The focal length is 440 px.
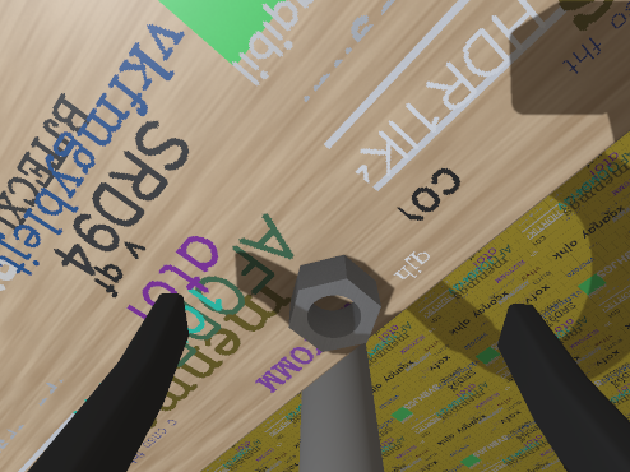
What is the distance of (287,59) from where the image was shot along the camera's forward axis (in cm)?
14.1

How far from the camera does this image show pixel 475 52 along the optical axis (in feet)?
0.462

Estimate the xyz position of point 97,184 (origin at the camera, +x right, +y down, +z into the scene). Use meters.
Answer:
(-0.082, -0.020, 0.163)

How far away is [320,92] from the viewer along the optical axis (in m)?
0.147

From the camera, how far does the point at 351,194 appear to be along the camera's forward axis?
16.5 cm

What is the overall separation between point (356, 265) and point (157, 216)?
81 millimetres

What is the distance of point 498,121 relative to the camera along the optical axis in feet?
0.498

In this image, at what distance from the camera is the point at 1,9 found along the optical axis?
5.26 inches

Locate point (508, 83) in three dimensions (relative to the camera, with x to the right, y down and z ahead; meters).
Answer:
(0.064, -0.050, 0.145)

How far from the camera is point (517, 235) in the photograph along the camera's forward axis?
41.82 inches

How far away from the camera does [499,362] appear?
1263 millimetres

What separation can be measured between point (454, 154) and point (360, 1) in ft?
0.200

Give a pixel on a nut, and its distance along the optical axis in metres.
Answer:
[334, 322], 0.185 metres
